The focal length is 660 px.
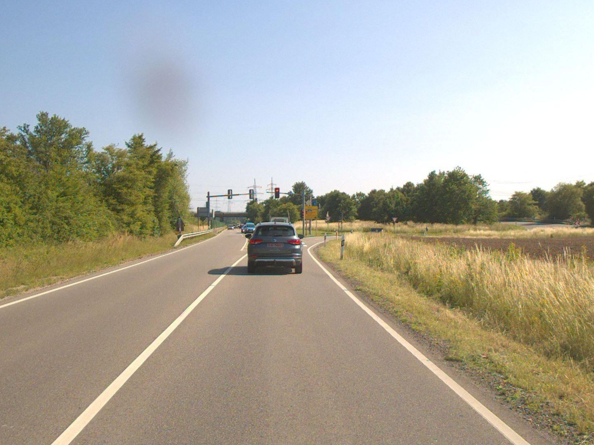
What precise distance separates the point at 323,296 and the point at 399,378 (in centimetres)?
794

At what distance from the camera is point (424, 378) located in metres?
7.00

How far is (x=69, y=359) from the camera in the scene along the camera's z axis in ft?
24.3

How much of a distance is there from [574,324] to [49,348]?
6886mm

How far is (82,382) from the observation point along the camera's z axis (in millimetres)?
6382

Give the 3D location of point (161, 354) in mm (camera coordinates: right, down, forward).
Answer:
(-1599, 1483, 7756)

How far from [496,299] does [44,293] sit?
939 cm

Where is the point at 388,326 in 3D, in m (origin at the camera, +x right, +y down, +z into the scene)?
(1.41, 1.53, 10.24)

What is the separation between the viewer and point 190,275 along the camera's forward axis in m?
20.0

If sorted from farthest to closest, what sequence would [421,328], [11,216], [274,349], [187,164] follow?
[187,164] > [11,216] > [421,328] > [274,349]

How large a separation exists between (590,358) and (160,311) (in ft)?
22.5

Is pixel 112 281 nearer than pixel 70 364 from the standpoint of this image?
No

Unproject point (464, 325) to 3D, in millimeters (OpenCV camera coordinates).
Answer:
(2690, 1574, 10664)

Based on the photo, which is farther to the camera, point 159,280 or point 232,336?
point 159,280

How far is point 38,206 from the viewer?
2603 centimetres

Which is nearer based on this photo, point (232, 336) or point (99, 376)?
point (99, 376)

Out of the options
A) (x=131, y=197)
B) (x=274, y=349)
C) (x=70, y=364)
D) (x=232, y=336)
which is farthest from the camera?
(x=131, y=197)

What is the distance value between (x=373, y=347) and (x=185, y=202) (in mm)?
63255

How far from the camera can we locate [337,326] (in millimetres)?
10243

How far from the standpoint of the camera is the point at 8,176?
24541mm

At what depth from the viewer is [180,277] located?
1908cm

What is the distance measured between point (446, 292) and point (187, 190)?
188ft

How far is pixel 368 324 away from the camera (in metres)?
10.6
